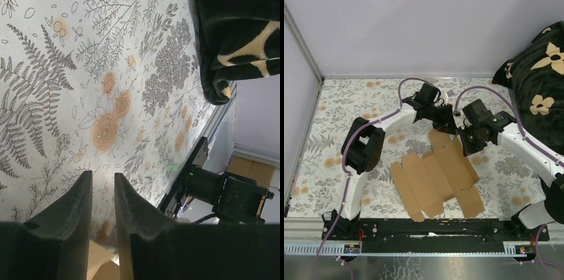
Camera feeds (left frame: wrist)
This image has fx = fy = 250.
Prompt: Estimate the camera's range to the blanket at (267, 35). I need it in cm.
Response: I'd say 37.0 centimetres.

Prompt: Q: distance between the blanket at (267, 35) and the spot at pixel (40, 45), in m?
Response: I'd say 0.319 metres.

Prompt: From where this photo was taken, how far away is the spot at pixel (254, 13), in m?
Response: The depth is 0.345 metres.

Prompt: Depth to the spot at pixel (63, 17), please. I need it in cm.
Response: 20.1 centimetres or so.

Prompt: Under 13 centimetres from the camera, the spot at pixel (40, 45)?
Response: no

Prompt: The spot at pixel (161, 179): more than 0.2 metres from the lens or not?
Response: yes

